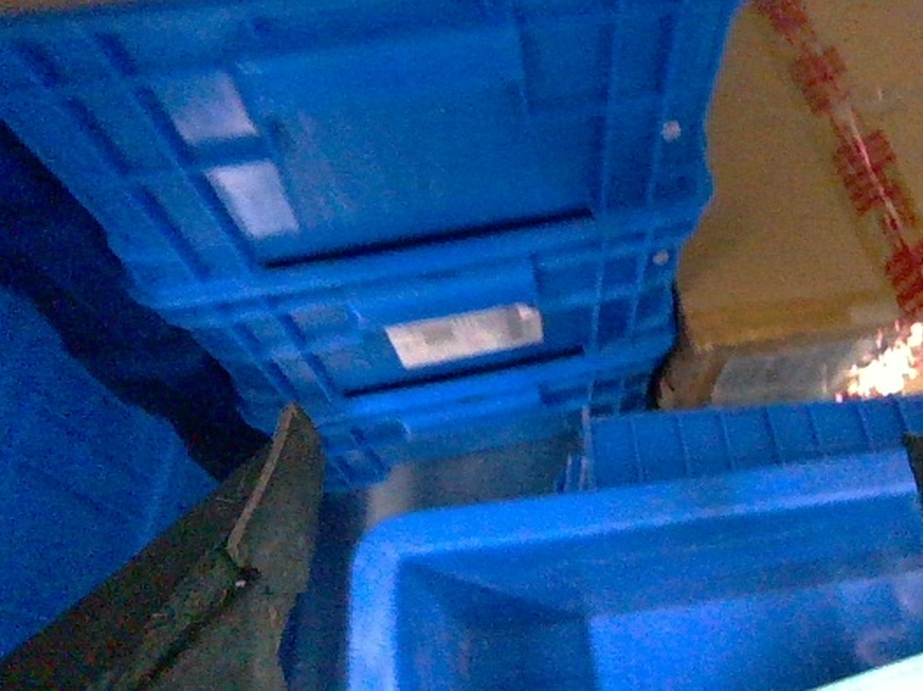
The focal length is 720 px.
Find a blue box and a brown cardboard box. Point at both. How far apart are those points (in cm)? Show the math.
Blue box: pixel (372, 113), depth ≈ 30.2 cm
Brown cardboard box: pixel (794, 314), depth ≈ 52.2 cm
Difference across the image ≈ 26.7 cm
Depth difference = 52.2 − 30.2 = 22.0 cm
Total distance = √(difference across the image² + depth difference²) = √(26.7² + 22.0²) = 34.6 cm
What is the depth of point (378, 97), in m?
0.28
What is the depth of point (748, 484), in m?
0.28
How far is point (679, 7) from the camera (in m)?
0.29
